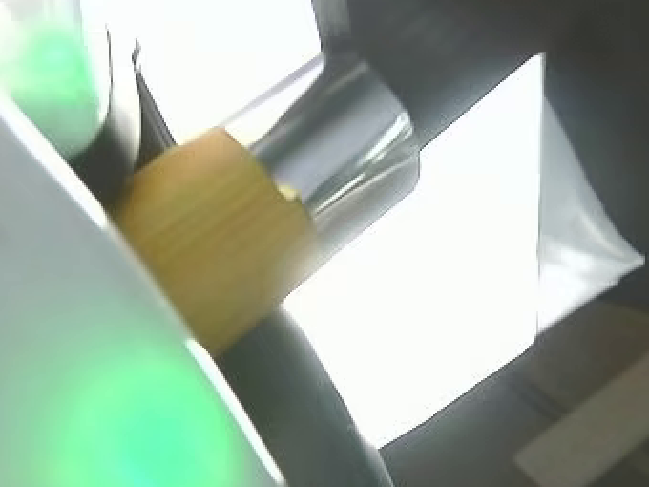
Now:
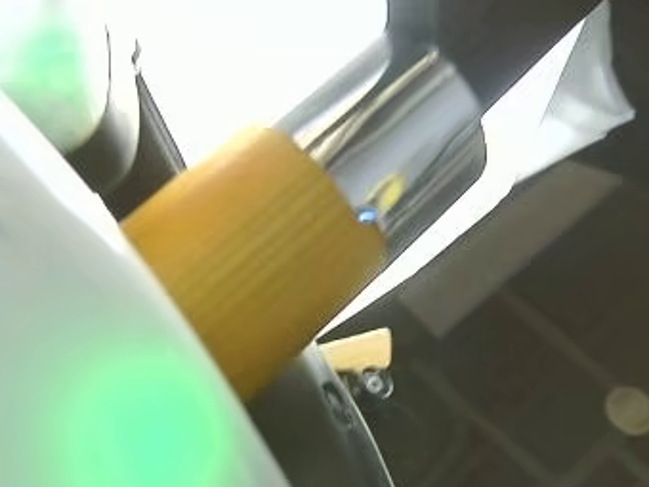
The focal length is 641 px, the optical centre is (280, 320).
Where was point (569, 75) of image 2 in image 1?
[557, 227]
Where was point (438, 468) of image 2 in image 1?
out of view
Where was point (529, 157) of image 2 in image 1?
[545, 306]
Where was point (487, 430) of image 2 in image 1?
out of view
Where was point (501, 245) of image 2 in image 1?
[630, 409]
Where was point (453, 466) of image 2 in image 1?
out of view
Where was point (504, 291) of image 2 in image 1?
[638, 459]
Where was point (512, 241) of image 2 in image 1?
[643, 405]
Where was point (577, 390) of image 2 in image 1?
out of view
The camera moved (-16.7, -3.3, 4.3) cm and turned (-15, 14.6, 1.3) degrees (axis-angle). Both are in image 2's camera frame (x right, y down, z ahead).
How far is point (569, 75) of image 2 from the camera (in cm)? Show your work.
In image 1: (557, 227)
Lens distortion: too large to triangulate
Depth ≈ 60.4 cm
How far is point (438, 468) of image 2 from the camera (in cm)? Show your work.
In image 1: out of view, so can't triangulate
Depth ≈ 198.3 cm
